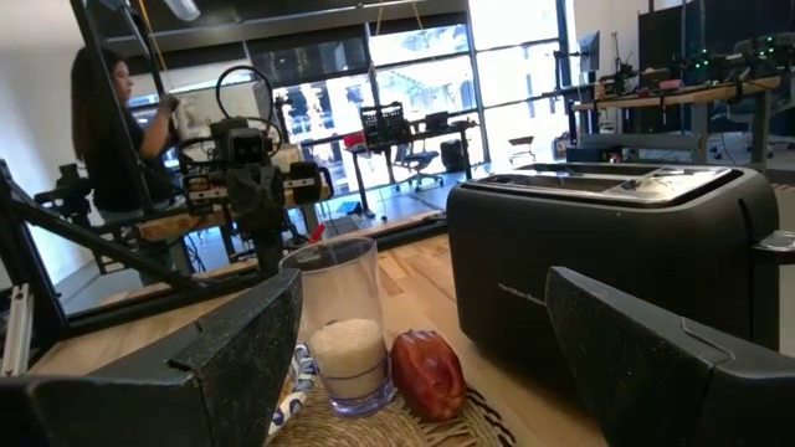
Distance from the claw tips to the small red fruit located at (x=426, y=371) is estimated at 24 cm.
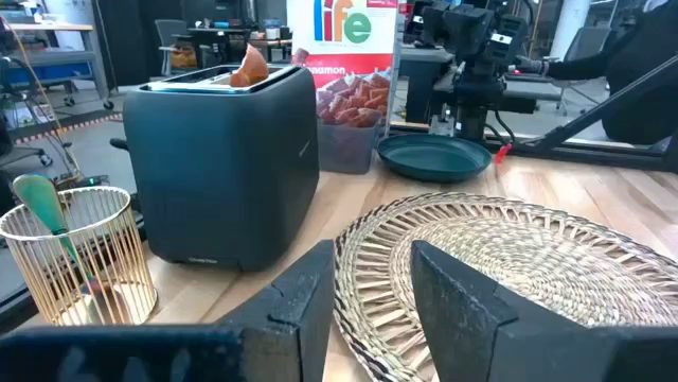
Distance from the claw tips to the brown pastry located at (x=251, y=65) is estimated at 28 cm.
